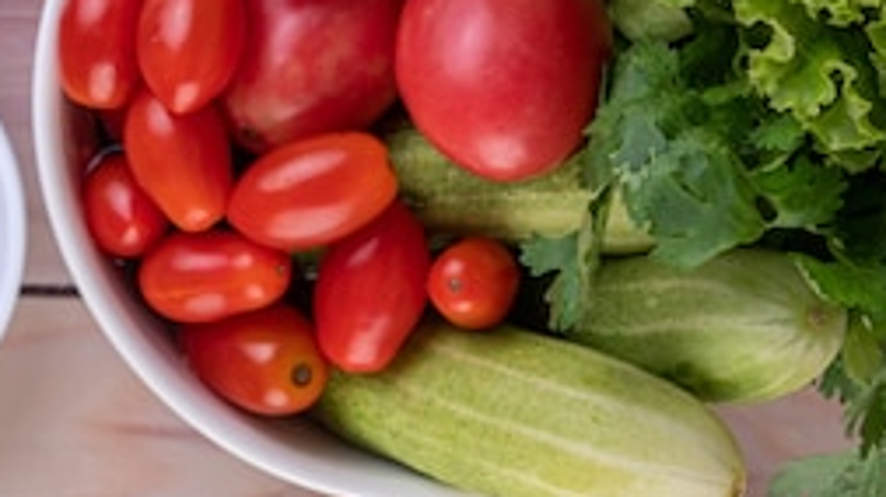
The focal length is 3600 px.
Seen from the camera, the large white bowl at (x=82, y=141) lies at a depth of 0.816 m.
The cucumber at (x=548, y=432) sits 0.767 m from the camera.
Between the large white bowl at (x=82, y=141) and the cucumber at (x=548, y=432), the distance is 0.126 m.
